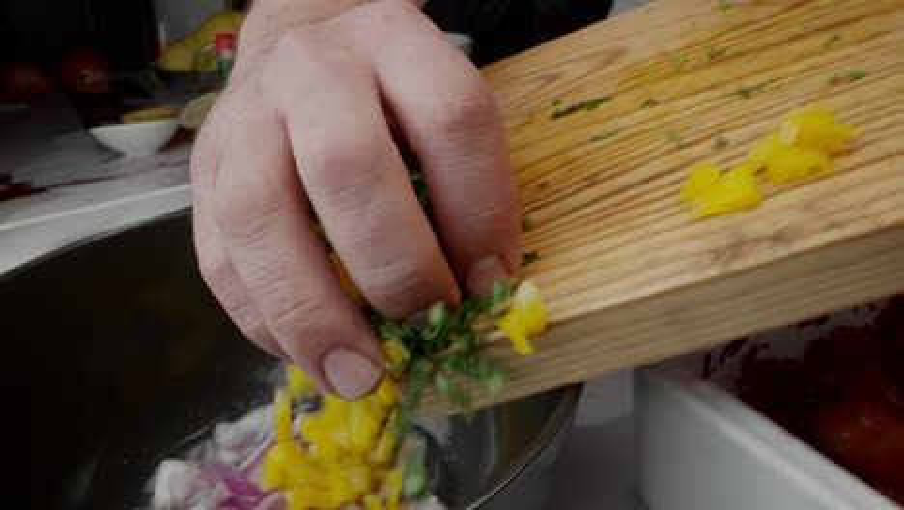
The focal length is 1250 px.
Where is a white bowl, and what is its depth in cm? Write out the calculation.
Pixel: (136, 136)
Opposite edges: (95, 138), (174, 132)
Span in the image = sqrt((174 - 95)**2 + (138 - 132)**2) = 79 px
Real span ~ 9.5 cm
Depth = focal length * real span / span in the image = 1250 * 9.5 / 79 = 150.3 cm
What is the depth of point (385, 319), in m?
0.595
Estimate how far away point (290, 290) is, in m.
0.572
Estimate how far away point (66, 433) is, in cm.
88.5
